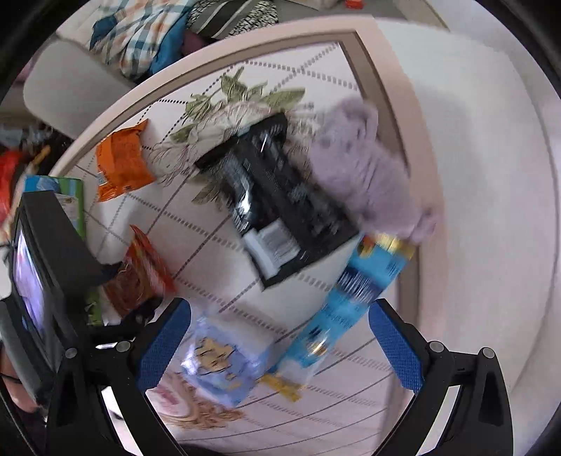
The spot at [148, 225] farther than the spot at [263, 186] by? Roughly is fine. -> 5 cm
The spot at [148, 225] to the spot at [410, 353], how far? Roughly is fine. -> 23 cm
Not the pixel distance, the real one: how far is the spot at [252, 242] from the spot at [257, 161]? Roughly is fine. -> 6 cm
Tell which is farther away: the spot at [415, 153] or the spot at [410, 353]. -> the spot at [415, 153]
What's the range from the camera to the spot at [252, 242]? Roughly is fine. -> 15 cm
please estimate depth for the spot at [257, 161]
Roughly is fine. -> 14 cm
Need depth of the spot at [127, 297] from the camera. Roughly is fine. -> 17 cm
